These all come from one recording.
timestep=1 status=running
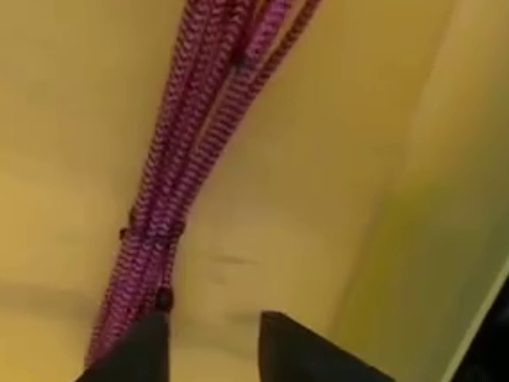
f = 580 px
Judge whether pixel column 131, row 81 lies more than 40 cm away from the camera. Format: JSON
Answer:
{"value": false}
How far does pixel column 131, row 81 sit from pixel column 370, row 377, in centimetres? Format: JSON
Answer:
{"value_cm": 13.2}
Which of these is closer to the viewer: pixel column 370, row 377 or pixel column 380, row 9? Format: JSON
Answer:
{"value": "pixel column 370, row 377"}
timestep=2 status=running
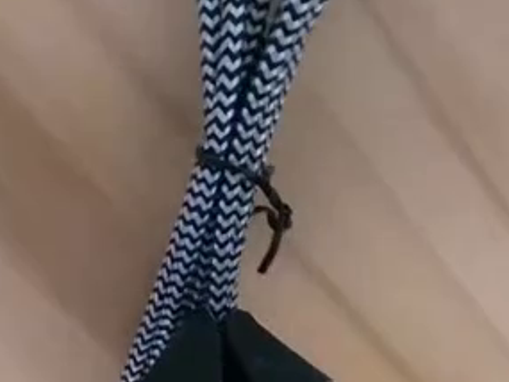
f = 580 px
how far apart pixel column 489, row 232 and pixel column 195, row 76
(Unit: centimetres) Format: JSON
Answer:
{"value_cm": 7.0}
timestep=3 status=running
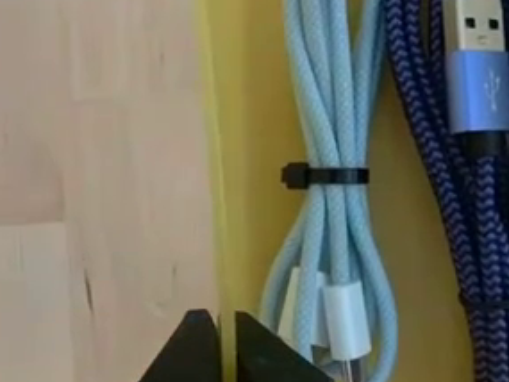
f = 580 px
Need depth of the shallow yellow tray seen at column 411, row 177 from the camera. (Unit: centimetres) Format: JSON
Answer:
{"value_cm": 14.2}
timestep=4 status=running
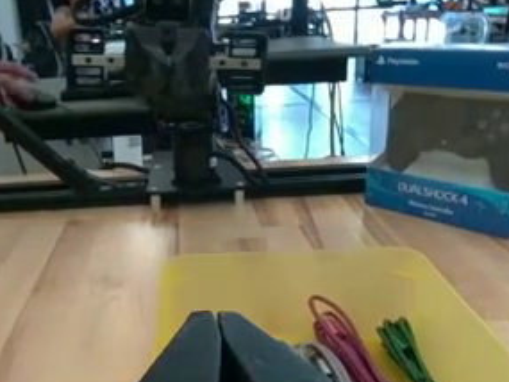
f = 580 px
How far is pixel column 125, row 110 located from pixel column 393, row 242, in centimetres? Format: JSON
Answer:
{"value_cm": 64.9}
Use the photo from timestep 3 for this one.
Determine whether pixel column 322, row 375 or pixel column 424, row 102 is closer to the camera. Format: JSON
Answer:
{"value": "pixel column 322, row 375"}
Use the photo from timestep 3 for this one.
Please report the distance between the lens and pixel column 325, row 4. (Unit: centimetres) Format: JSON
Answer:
{"value_cm": 13.3}
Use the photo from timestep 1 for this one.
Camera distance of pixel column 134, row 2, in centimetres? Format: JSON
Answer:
{"value_cm": 17.5}
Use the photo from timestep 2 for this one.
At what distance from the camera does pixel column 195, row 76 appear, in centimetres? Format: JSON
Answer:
{"value_cm": 11.5}
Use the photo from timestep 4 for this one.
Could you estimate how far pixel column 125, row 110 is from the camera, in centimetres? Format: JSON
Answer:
{"value_cm": 110.1}
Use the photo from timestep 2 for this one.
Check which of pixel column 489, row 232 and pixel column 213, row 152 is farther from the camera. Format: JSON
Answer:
{"value": "pixel column 489, row 232"}
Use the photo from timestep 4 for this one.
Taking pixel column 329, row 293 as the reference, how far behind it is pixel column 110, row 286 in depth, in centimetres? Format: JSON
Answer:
{"value_cm": 8.0}
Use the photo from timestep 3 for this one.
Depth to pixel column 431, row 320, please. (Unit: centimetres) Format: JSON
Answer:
{"value_cm": 13.9}
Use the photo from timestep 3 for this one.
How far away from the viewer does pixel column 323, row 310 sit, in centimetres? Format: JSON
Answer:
{"value_cm": 12.9}
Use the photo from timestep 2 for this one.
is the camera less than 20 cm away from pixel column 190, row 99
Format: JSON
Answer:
{"value": true}
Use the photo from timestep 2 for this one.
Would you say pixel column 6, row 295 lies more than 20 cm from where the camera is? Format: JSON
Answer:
{"value": false}
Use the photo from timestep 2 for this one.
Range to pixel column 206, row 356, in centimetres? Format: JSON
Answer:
{"value_cm": 8.1}
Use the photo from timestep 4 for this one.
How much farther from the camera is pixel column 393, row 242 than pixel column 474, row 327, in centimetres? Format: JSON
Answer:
{"value_cm": 27.4}
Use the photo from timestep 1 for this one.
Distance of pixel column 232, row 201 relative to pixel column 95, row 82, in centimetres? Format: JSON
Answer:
{"value_cm": 6.0}
